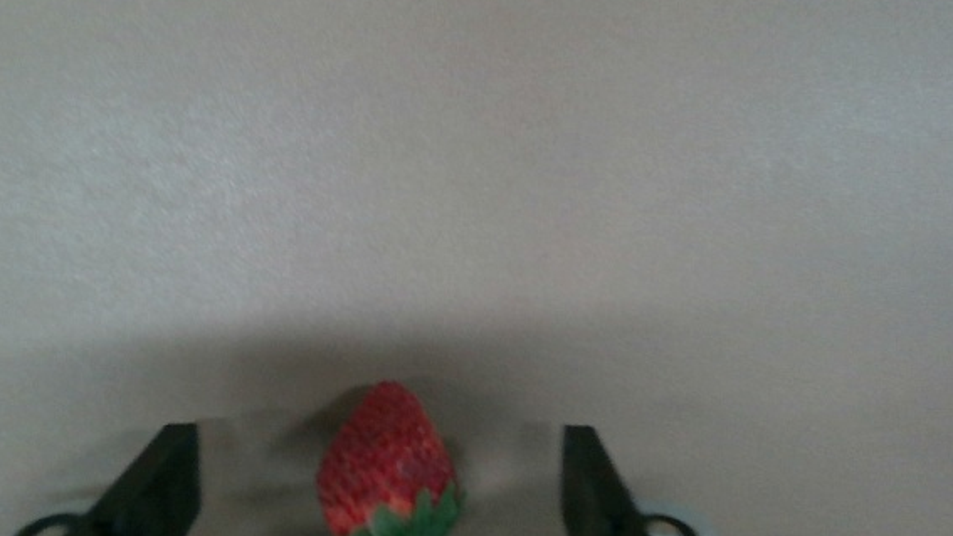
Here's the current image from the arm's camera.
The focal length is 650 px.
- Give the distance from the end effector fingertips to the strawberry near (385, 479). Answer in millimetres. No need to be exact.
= 29
